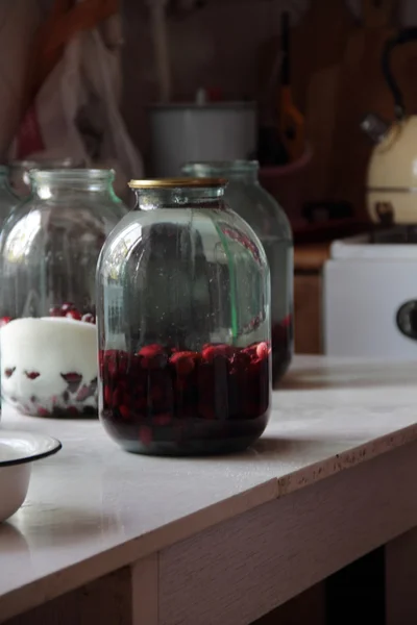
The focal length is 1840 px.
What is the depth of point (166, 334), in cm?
164.8
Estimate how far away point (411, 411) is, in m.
1.79
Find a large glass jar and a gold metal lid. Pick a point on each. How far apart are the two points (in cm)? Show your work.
Large glass jar: pixel (182, 324), depth ≈ 165.6 cm
Gold metal lid: pixel (177, 182), depth ≈ 163.1 cm
Gap across the image ≈ 12.6 cm
Depth gap = 165.6 - 163.1 = 2.5 cm
Total distance = √(gap across the image² + depth gap²) = √(12.6² + 2.5²) = 12.8 cm
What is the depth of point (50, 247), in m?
1.85
